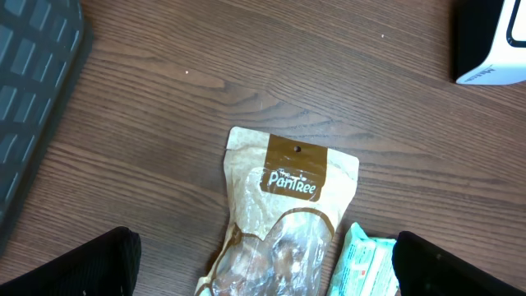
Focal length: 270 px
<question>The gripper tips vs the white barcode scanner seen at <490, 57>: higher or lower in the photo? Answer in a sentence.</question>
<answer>The gripper tips are lower in the photo.</answer>
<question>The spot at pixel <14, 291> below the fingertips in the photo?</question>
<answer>Yes.</answer>
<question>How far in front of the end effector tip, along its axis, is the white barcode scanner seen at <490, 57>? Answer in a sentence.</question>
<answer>Only counting the approach direction, the white barcode scanner seen at <490, 57> is forward of the fingertip plane by 221 millimeters.</answer>
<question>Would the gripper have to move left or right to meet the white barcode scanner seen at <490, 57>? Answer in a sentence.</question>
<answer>Relative to my fingers, the white barcode scanner seen at <490, 57> is on my right.</answer>
